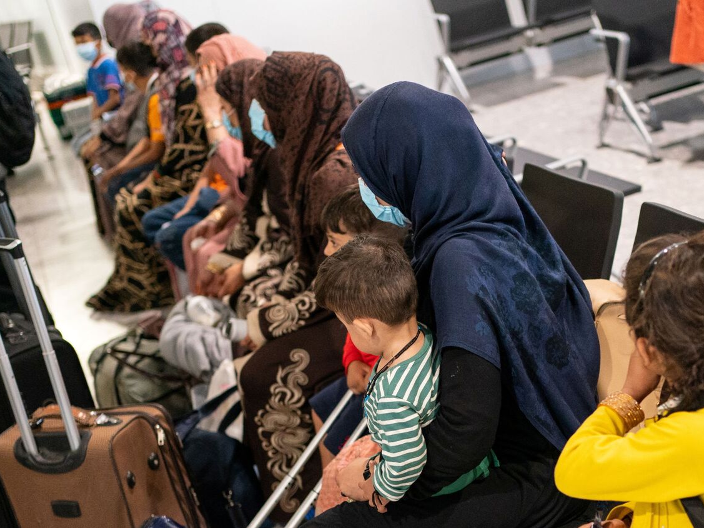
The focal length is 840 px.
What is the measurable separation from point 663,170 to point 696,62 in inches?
23.3

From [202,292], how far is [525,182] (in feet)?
4.99

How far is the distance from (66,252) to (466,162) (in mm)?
4406

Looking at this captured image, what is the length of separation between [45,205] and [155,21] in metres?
2.56

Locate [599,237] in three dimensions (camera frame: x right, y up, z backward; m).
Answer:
(0.61, 0.06, -2.01)

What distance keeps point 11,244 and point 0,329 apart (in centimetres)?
77

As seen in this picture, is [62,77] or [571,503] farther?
[62,77]

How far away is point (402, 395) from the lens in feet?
4.66

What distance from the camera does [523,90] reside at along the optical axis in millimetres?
6265

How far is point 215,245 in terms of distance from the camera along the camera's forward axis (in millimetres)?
3452

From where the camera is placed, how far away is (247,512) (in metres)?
2.48

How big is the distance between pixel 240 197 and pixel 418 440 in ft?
7.18

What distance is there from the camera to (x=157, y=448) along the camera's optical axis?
7.04 ft

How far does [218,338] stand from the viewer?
2.85 metres

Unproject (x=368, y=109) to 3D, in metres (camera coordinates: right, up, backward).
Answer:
(0.03, 0.30, -1.61)

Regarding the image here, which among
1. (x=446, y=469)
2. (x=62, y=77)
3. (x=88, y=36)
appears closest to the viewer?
(x=446, y=469)

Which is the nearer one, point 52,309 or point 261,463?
point 261,463

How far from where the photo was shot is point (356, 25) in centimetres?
625

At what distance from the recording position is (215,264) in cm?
326

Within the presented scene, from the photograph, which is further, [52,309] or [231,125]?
[52,309]

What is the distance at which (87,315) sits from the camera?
14.5ft

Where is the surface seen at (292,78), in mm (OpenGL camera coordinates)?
(-188, 588, -2669)

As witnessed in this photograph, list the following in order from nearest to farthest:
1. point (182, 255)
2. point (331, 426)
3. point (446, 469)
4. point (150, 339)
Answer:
point (446, 469), point (331, 426), point (150, 339), point (182, 255)
